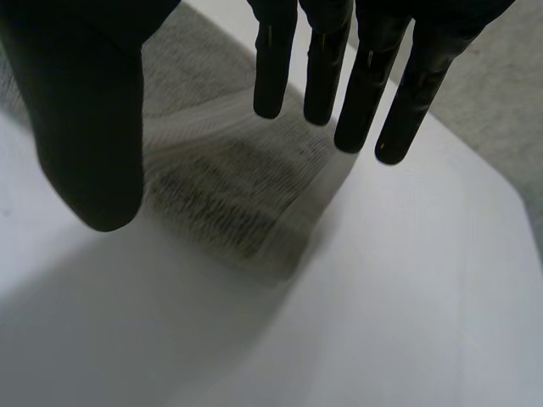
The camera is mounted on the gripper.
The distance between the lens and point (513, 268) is 13.9 inches.
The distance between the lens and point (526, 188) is 22.3 inches.
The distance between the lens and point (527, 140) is 21.1 inches.
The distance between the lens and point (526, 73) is 19.6 inches.
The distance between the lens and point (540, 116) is 20.2 inches.
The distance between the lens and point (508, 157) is 21.9 inches.
